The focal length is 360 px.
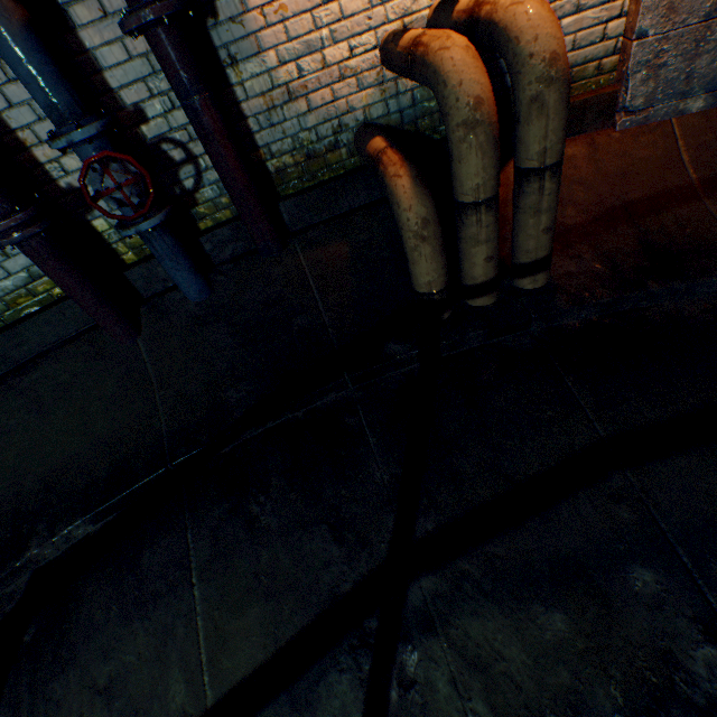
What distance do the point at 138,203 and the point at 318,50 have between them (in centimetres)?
146

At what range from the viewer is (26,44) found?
5.43ft

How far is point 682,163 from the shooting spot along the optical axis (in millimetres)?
2318

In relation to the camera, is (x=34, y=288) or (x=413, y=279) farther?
(x=34, y=288)

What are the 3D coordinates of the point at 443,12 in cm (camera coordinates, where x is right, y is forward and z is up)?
(47, 200, 193)

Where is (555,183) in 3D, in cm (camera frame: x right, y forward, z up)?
(95, 174, 85)

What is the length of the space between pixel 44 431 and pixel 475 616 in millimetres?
2750

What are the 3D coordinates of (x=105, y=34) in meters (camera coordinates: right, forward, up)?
(-1.38, 1.96, 1.77)

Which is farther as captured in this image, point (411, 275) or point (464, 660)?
point (411, 275)

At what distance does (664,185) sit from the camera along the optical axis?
2301 mm

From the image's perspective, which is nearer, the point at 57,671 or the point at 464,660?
the point at 464,660

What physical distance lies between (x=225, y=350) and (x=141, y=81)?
1.66 m

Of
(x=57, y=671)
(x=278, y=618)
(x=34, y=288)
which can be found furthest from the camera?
(x=34, y=288)

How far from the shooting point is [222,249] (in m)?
2.75

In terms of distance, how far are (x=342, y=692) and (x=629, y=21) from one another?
3.75 m

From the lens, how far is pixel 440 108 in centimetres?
159

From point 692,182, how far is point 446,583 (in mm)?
2793

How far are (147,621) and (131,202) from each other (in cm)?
209

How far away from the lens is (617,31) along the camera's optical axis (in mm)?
2258

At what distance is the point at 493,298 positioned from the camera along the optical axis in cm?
216

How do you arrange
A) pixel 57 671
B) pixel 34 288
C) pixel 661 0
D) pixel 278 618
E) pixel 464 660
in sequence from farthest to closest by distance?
pixel 34 288 → pixel 661 0 → pixel 57 671 → pixel 278 618 → pixel 464 660

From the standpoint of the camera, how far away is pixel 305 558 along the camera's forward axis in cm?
158

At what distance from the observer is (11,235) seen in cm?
192
